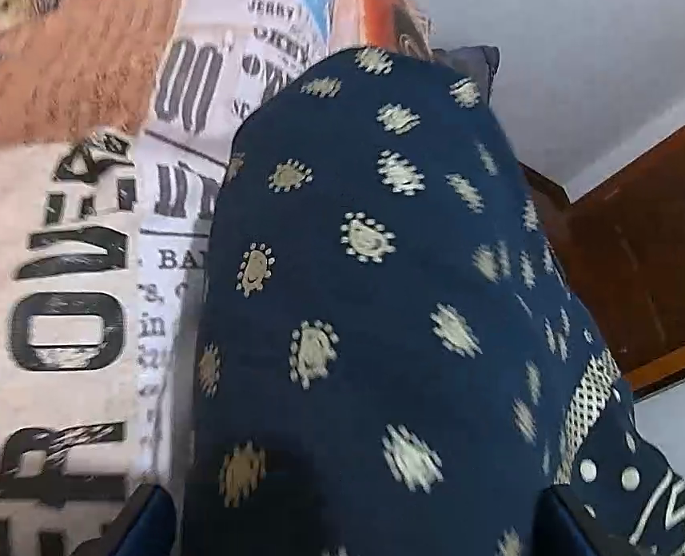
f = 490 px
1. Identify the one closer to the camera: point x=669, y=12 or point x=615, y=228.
Point x=669, y=12.
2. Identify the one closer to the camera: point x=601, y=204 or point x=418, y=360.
Point x=418, y=360.
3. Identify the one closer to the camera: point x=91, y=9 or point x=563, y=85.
Point x=91, y=9.
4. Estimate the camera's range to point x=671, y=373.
Approximately 38.8 inches.
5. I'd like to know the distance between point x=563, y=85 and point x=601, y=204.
Approximately 24.6 inches.
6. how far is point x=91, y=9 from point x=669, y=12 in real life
Approximately 68.1 inches.
